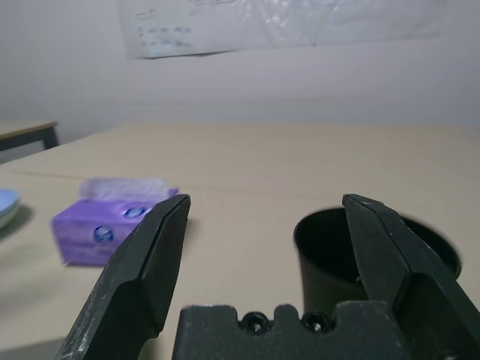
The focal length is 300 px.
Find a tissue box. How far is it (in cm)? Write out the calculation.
Location: (92, 228)
Opposite edges: (101, 265), (103, 201)
Size in the image = sqrt((103 - 101)^2 + (265 - 201)^2) = 64 px
Actual size: about 7.4 cm
Depth = focal length * actual size / size in the image = 300 * 7.4 / 64 = 34.7 cm
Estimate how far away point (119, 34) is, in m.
1.421
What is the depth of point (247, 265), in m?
0.334
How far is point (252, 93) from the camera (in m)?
1.335
